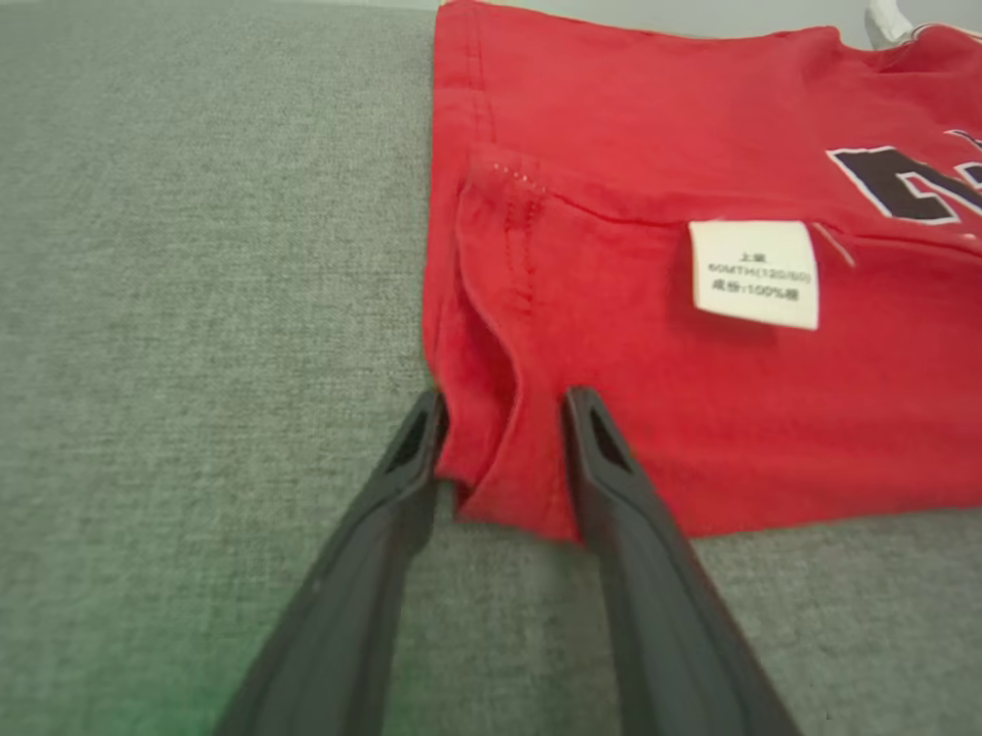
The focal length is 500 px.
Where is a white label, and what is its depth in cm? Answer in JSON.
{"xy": [756, 264], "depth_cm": 10.8}
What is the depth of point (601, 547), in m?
0.075
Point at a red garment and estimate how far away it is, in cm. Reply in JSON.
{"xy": [961, 397], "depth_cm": 11.0}
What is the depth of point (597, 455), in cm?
8.2
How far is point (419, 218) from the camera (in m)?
0.128
